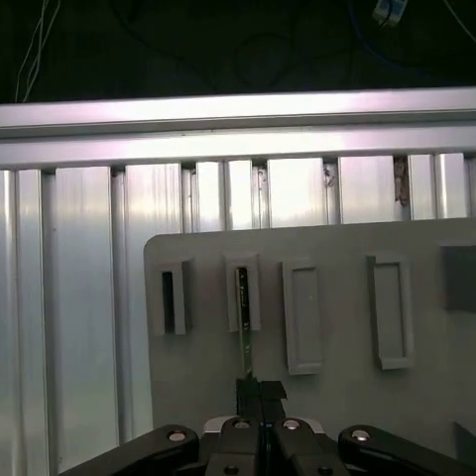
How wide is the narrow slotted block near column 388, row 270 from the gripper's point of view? The narrow slotted block near column 388, row 270 measures 2.0 cm across.
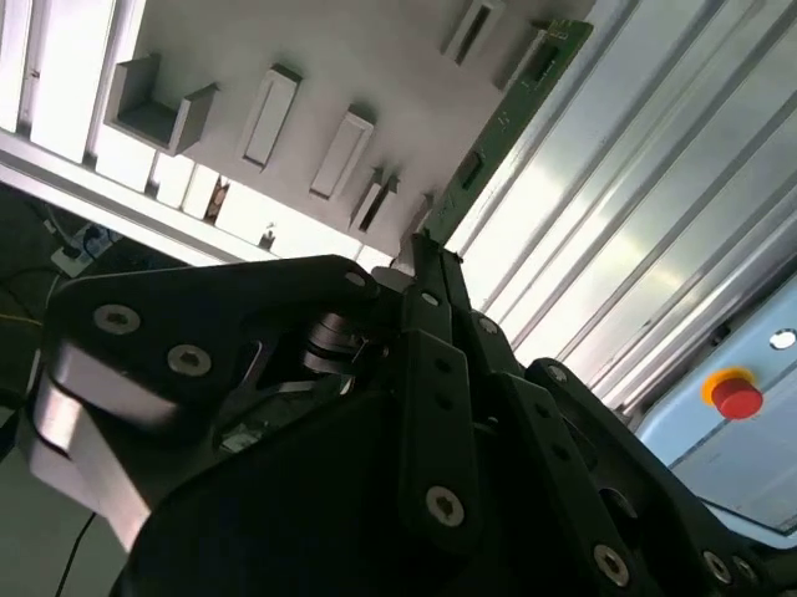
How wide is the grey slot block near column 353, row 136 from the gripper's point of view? The grey slot block near column 353, row 136 measures 1.8 cm across.
